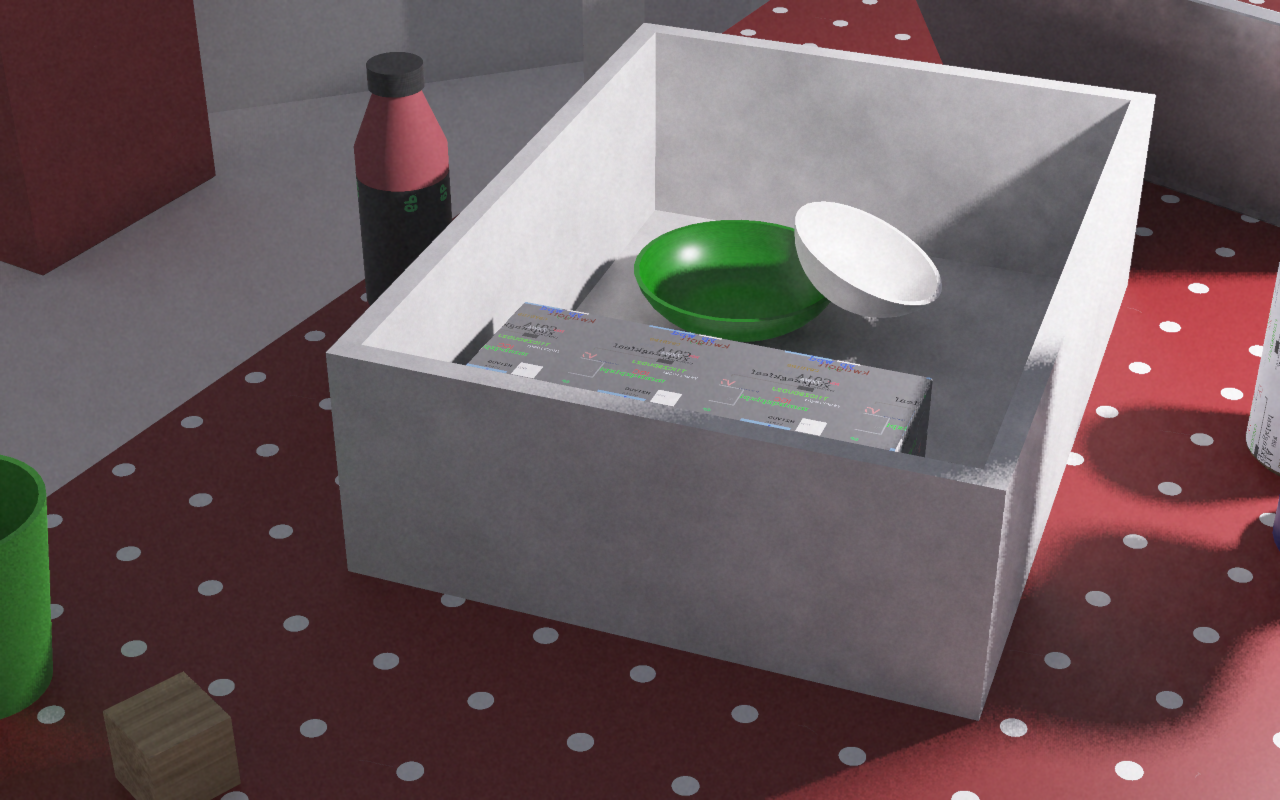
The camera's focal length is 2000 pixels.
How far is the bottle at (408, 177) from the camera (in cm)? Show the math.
Actual span: about 5.0 cm
Endpoints: (356, 181), (449, 174)
Span in pixels = sqrt((449 - 356)^2 + (181 - 174)^2) = 93 px
Distance = focal length * actual span / span in pixels = 2000 * 5.0 / 93 = 107.5 cm
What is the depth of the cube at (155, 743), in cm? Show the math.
Actual span: about 5.1 cm
Endpoints: (111, 752), (232, 728)
Span in pixels = sqrt((232 - 111)^2 + (752 - 728)^2) = 123 px
Distance = focal length * actual span / span in pixels = 2000 * 5.1 / 123 = 82.9 cm
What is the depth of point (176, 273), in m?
2.957
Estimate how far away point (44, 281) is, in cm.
293.7
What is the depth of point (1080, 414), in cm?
103.6
